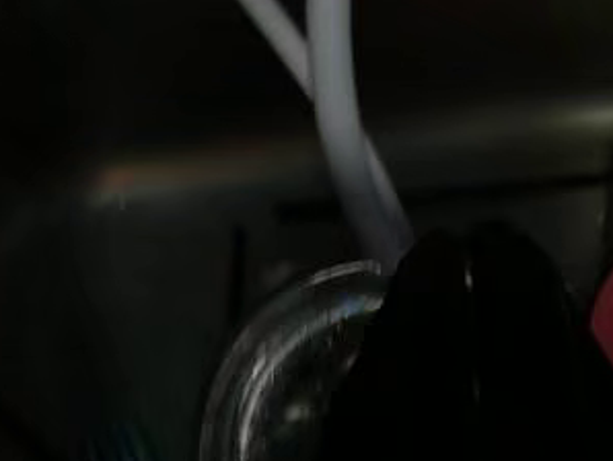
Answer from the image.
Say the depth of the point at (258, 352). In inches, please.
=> The depth of the point at (258, 352) is 13.0 in.
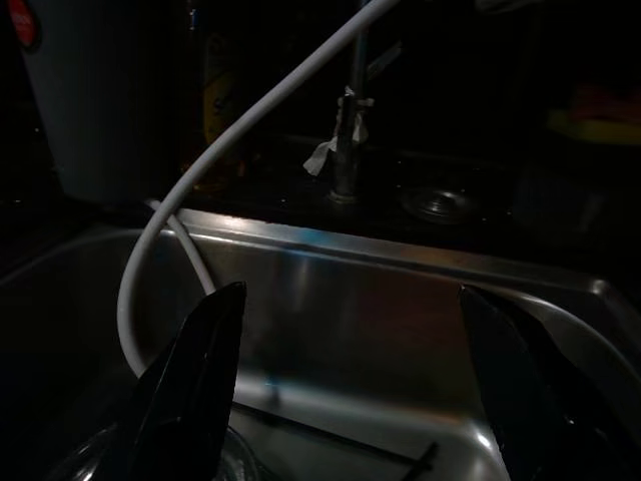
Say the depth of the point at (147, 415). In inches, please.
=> The depth of the point at (147, 415) is 2.5 in.
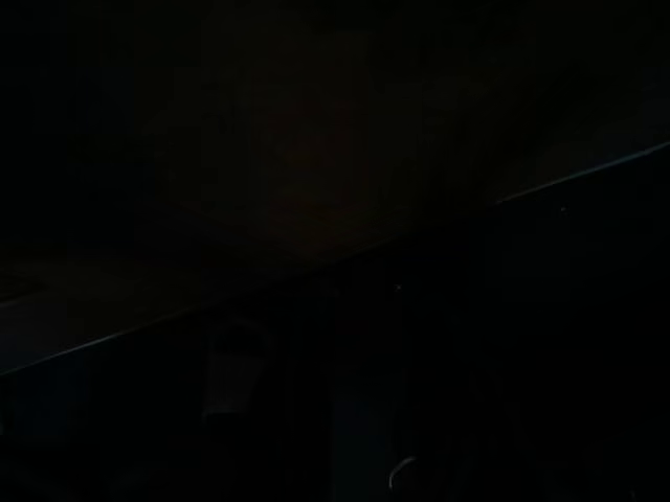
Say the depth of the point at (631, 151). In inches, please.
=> The depth of the point at (631, 151) is 26.5 in.
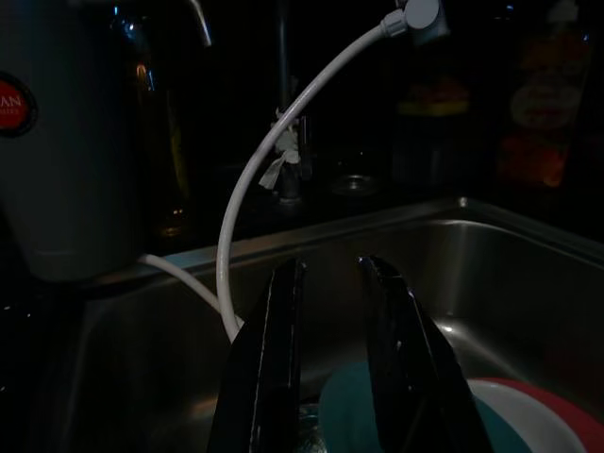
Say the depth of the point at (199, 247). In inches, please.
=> The depth of the point at (199, 247) is 17.6 in.
